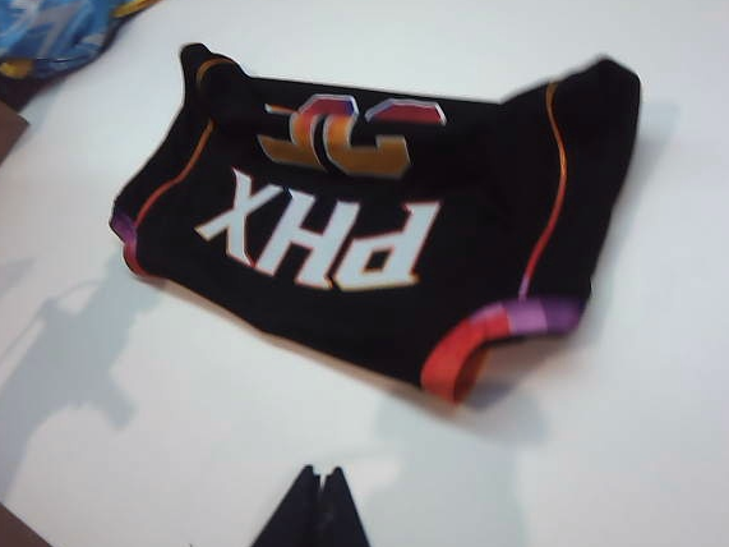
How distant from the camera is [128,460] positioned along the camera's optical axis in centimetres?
41.3

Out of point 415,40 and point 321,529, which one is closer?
point 321,529

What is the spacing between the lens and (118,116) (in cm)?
65.2

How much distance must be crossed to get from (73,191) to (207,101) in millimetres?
203

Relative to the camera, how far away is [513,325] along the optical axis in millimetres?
292

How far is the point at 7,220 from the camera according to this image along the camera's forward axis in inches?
25.85

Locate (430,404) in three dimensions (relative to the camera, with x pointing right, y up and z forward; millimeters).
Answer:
(38, -74, 329)

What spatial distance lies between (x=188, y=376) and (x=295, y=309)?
0.326 feet

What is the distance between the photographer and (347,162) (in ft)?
1.36

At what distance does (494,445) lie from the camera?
303 millimetres

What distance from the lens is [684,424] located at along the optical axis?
0.27 metres

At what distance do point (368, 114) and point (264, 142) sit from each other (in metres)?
0.09

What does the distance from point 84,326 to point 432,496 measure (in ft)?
1.13

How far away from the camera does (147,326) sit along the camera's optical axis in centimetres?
46.8

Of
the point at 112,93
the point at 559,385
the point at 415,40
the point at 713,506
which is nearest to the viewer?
the point at 713,506

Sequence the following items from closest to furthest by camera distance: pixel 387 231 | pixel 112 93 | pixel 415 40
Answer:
pixel 387 231 < pixel 415 40 < pixel 112 93

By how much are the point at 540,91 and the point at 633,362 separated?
164mm

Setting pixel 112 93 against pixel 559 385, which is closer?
pixel 559 385

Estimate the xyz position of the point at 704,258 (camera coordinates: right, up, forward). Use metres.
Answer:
(0.177, 0.008, 0.299)

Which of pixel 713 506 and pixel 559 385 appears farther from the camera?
pixel 559 385

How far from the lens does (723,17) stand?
36.2 cm

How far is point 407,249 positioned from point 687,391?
0.18 metres

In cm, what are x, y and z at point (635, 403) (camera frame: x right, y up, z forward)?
(13.2, -6.3, 28.3)
